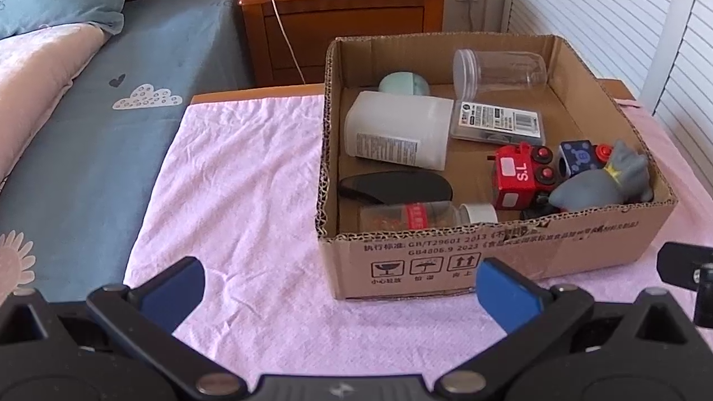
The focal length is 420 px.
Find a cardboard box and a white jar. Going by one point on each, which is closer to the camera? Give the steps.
Cardboard box: at (518, 250), depth ≈ 24.2 cm
White jar: at (399, 130), depth ≈ 32.0 cm
Compare the depths: 24.2 < 32.0
Answer: cardboard box
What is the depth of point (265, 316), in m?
0.277
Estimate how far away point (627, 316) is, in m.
0.070
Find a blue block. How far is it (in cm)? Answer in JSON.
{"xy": [578, 157], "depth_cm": 30.1}
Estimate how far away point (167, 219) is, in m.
0.346
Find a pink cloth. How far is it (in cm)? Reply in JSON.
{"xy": [245, 211], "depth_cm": 34.9}
